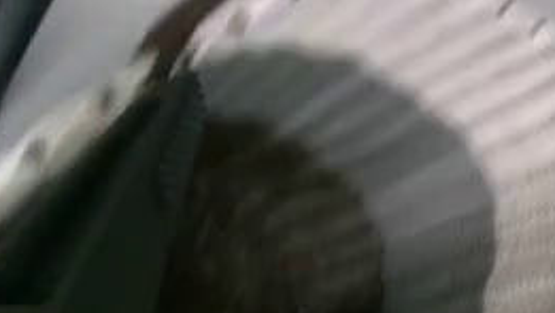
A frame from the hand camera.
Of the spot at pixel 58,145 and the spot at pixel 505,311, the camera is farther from the spot at pixel 505,311.
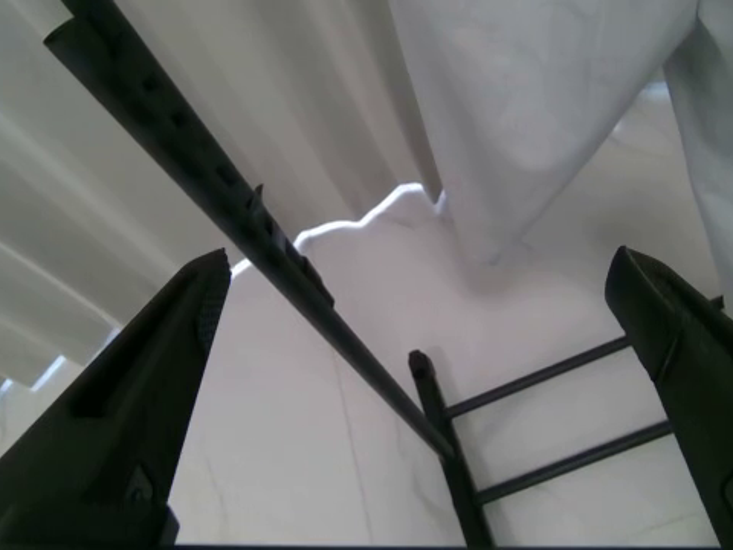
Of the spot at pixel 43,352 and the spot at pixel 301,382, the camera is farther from the spot at pixel 43,352.
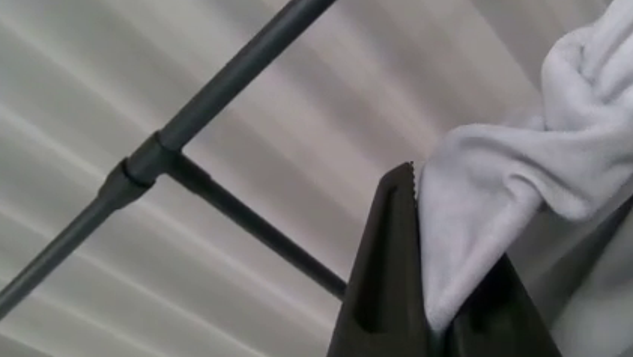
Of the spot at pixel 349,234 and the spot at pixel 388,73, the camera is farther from the spot at pixel 349,234.
